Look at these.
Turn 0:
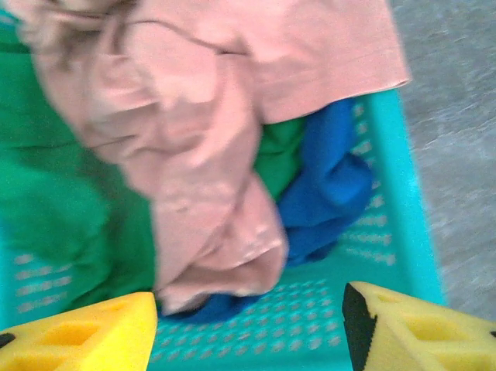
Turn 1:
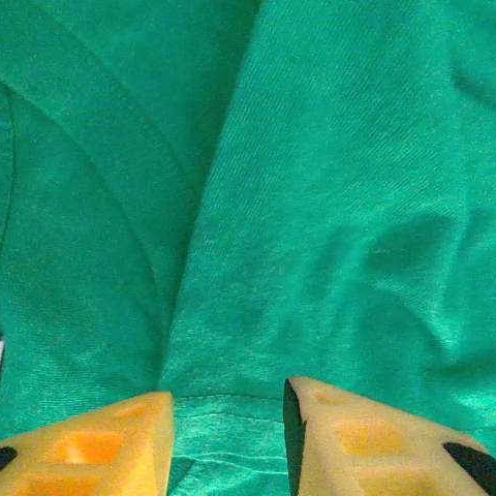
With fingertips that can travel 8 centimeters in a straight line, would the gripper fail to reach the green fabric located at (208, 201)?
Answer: No.
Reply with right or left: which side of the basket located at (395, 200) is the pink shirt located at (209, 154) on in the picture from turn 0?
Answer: Left.
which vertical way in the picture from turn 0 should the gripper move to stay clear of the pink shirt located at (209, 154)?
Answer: Down.
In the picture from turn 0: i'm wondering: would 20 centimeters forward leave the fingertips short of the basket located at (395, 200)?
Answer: No.
